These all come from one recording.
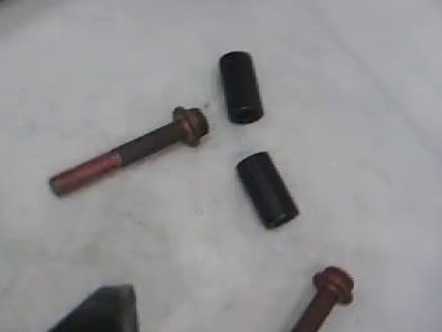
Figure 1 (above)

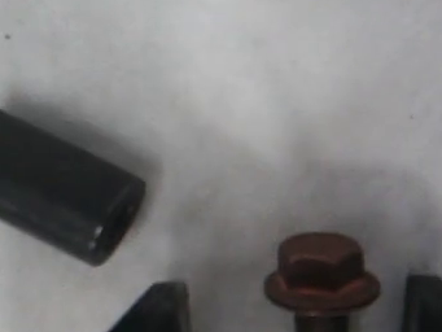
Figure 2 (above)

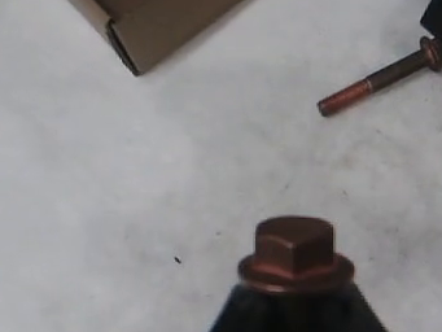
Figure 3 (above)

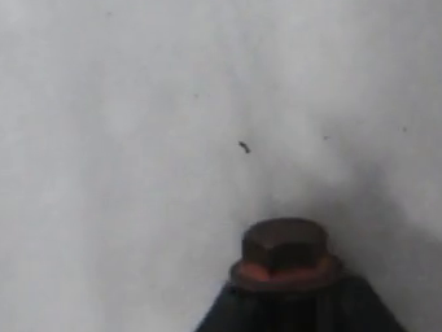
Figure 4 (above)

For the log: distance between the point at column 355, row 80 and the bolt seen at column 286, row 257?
3.6 centimetres
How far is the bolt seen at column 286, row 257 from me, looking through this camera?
11.1 centimetres
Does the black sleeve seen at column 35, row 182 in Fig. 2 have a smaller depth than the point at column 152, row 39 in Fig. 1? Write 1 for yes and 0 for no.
1
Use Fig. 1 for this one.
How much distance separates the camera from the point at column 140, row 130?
29.1 centimetres
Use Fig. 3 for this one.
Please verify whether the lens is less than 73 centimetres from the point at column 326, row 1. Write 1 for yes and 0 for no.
1
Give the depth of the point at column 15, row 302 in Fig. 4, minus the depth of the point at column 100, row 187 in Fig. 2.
3.3 centimetres
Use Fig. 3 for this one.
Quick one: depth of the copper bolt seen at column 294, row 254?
10.2 centimetres
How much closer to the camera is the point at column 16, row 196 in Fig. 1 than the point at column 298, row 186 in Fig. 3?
5.7 centimetres
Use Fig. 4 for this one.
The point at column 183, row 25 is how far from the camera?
12.7 centimetres
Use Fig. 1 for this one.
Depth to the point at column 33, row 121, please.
27.6 centimetres
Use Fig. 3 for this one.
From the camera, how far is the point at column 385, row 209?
30.8 centimetres
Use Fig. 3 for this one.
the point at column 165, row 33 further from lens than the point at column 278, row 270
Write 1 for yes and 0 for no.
1
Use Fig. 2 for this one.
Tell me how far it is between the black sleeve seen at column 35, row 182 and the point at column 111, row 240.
1.6 centimetres
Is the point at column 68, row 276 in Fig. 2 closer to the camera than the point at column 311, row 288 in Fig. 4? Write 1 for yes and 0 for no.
0
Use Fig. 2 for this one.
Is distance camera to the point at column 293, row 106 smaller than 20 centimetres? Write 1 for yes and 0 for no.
1
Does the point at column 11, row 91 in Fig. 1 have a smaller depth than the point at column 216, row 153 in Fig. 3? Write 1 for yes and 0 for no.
1
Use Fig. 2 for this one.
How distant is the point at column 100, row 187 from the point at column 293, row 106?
3.8 centimetres
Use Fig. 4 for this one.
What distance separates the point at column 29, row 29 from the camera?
13.9 centimetres
